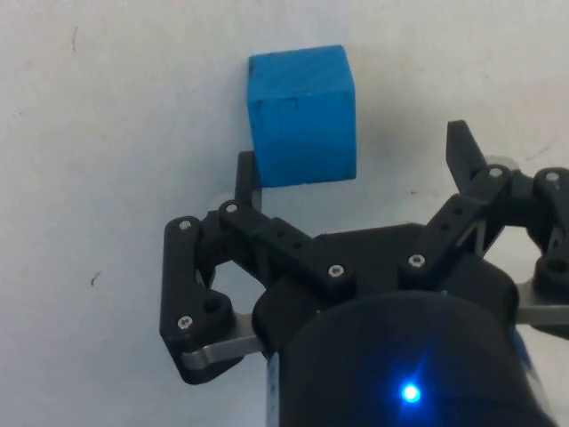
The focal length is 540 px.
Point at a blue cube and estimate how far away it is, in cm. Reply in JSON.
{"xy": [300, 97], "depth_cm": 23.7}
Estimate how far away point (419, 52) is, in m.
0.277
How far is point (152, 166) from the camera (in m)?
0.317
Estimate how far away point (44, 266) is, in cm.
36.8
